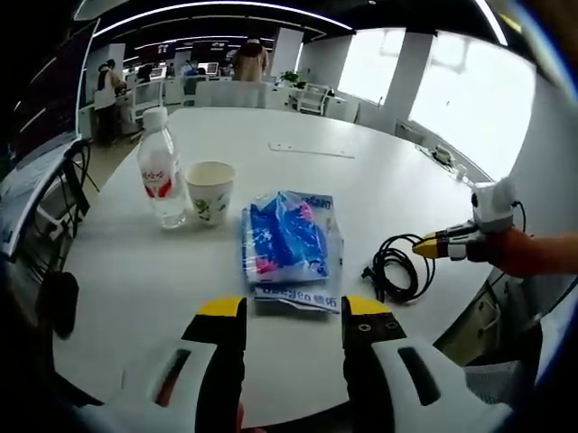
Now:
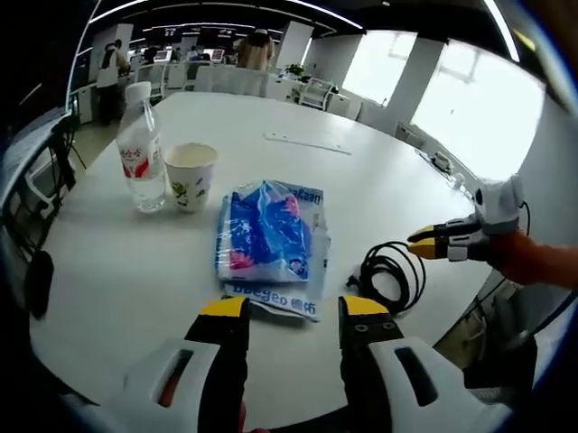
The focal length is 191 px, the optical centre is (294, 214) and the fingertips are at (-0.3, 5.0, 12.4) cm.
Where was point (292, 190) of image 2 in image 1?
[304, 198]
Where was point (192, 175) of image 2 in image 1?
[214, 192]
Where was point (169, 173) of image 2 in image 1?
[190, 191]
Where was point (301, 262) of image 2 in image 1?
[319, 263]
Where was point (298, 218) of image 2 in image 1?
[312, 224]
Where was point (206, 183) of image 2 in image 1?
[226, 198]
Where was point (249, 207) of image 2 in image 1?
[267, 216]
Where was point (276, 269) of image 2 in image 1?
[299, 270]
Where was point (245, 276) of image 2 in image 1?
[271, 278]
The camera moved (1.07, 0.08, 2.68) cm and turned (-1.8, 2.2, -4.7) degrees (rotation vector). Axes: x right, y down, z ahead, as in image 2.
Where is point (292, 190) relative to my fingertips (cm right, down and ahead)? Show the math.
In image 1: (304, 198)
Lens distortion: small
Corrected for the turn = (304, 198) rotated by (1.8, -2.2, 4.7) degrees = (298, 193)
Parallax in x = 298 - 292 = 6 px, too small to triangulate
Depth by eye: about 30.6 cm
Right of the camera = (x - centre x) * depth / focal length = (292 - 294) * 30.6 / 191 = -0.3 cm
Down from the camera = (y - centre y) * depth / focal length = (190 - 214) * 30.6 / 191 = -3.8 cm
Offset = (right, down, depth) - fingertips = (-0.3, -3.8, 30.6) - (-0.3, 5.0, 12.4) = (0.0, -8.8, 18.2) cm
Between the fingers? no
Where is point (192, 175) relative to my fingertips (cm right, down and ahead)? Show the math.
In image 1: (214, 192)
Lens distortion: too large to triangulate
Depth by eye: about 19.8 cm
Right of the camera: about -12.0 cm
Down from the camera: about -4.6 cm
Offset = (right, down, depth) - fingertips = (-12.0, -4.6, 19.8) - (-0.3, 5.0, 12.4) = (-11.7, -9.6, 7.4) cm
Between the fingers? no
